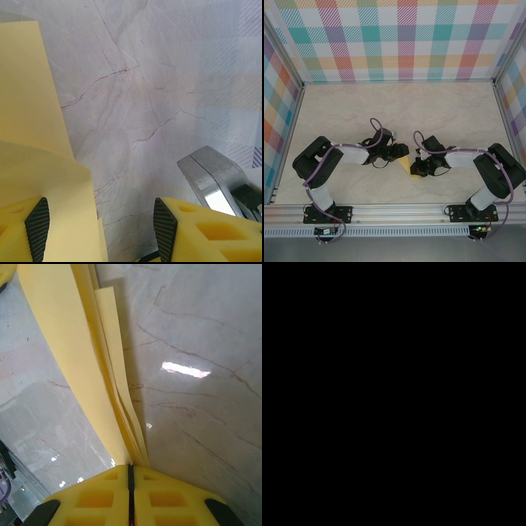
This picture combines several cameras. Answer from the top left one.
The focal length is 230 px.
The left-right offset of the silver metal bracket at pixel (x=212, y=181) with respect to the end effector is 0.056 m to the right.
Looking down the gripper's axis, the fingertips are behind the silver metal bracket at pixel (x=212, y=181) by 0.021 m.
